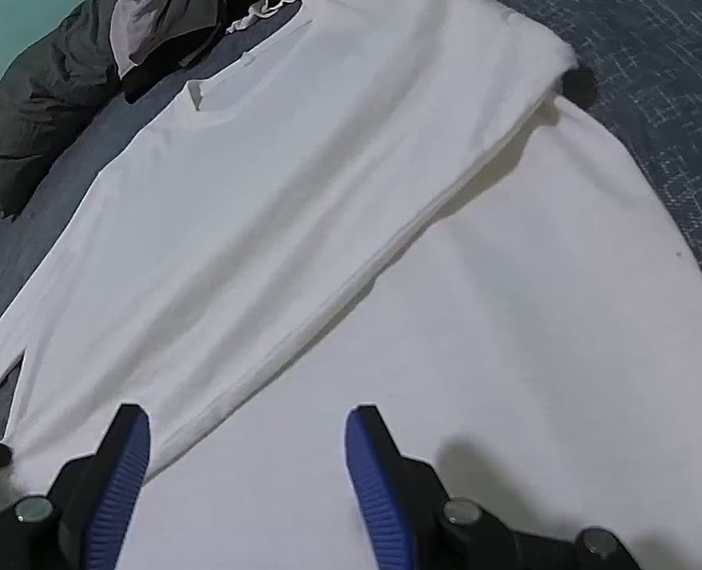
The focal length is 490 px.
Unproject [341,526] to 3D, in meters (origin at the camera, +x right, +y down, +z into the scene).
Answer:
(0.000, 0.079, 0.149)

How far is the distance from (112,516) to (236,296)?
0.177m

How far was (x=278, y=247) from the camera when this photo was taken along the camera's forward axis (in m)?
0.250

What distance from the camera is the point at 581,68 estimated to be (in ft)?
0.649

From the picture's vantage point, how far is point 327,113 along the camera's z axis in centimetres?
29.6

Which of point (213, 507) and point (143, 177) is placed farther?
point (143, 177)

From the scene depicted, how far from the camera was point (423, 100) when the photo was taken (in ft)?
0.789

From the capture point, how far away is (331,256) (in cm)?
22.2

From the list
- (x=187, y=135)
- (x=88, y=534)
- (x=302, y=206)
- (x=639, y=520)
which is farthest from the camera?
(x=187, y=135)

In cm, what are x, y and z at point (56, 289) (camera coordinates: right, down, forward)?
(-28.3, 0.4, 41.4)

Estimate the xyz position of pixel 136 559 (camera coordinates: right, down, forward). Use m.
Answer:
(-0.095, 0.131, 0.189)

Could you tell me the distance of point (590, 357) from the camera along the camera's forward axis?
0.133m

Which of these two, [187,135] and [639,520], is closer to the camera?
[639,520]

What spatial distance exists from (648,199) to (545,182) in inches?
1.66

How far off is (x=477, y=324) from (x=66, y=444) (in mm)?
273

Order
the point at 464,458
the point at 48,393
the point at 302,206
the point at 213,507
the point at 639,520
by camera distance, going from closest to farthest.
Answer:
the point at 639,520, the point at 464,458, the point at 213,507, the point at 302,206, the point at 48,393

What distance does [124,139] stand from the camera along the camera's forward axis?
61.3 centimetres

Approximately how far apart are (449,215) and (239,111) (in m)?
0.271

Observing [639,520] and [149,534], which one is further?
[149,534]

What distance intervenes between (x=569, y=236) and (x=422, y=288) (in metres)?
0.059

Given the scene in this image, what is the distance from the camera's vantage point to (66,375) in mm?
325

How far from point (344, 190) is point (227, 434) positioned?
0.422 ft

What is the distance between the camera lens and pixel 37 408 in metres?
0.327
